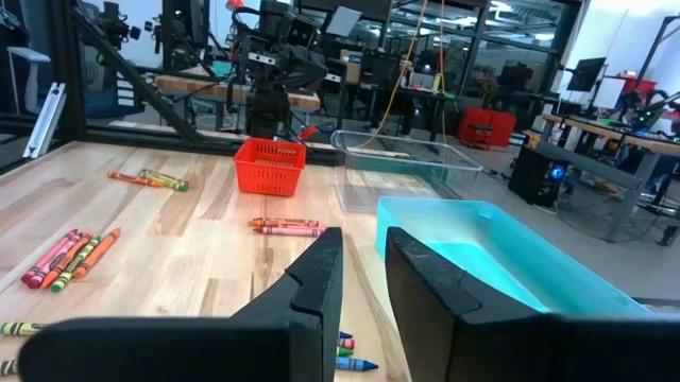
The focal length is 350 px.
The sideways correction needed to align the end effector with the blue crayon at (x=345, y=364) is 0.5cm left.
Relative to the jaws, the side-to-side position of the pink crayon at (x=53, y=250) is 28.2cm left.
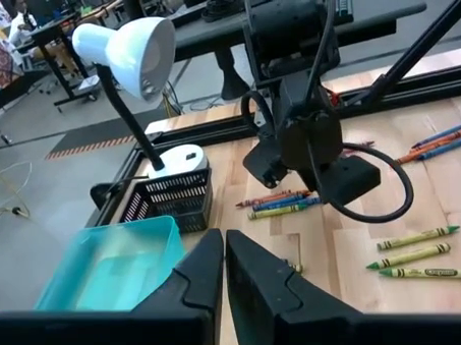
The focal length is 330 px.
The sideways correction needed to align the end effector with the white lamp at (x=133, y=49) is 9.8cm left.
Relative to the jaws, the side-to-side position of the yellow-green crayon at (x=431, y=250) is 26.0cm right.
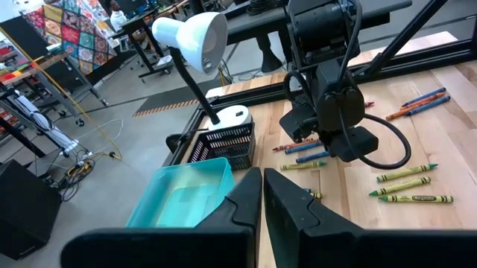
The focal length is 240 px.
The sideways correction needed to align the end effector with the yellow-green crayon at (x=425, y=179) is 27.5cm right.
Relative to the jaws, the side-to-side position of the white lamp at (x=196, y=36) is 9.9cm left.
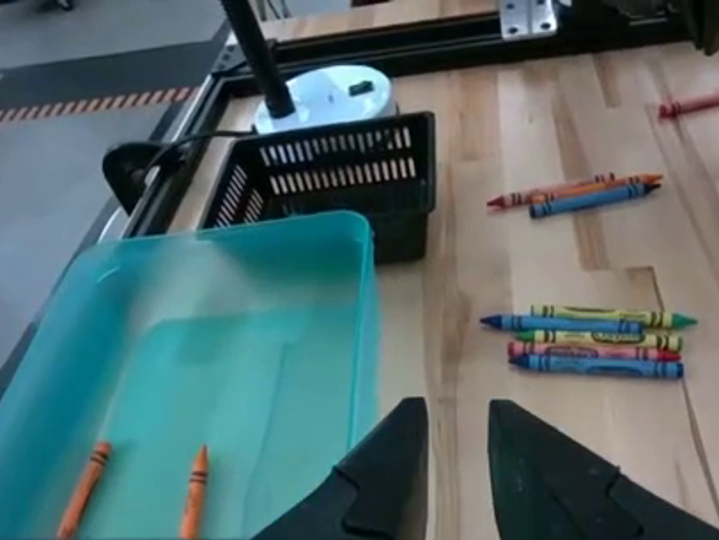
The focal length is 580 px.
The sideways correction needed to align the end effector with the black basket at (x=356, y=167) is 5.0cm left.
